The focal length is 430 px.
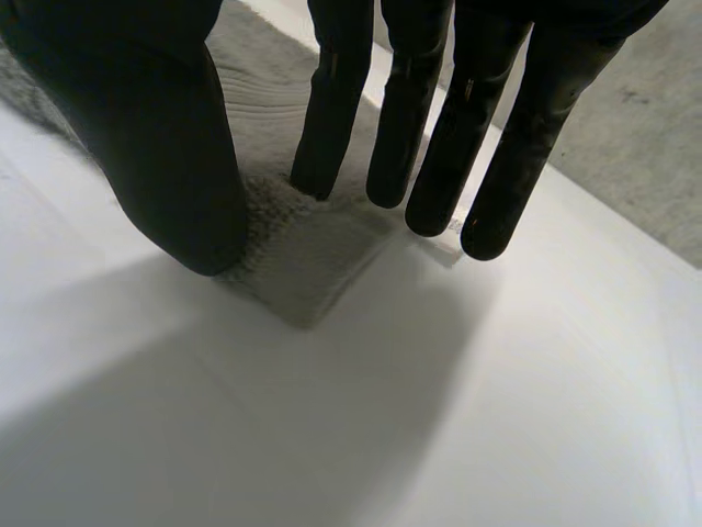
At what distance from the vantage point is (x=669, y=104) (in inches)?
18.25

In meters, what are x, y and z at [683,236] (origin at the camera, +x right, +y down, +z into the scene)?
(0.386, -0.027, 0.491)

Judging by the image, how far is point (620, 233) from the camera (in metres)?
0.466

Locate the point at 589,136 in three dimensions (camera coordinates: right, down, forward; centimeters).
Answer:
(28.8, -14.6, 50.9)

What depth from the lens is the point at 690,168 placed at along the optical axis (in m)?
0.470

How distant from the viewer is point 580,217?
17.93 inches

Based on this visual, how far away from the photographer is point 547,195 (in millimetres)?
463

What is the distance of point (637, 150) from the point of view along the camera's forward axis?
1.606 feet

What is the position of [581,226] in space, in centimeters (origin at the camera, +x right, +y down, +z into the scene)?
(24.1, -3.4, 44.2)

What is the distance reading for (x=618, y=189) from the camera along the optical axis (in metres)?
0.511

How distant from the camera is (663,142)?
476mm

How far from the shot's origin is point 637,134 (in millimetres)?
485
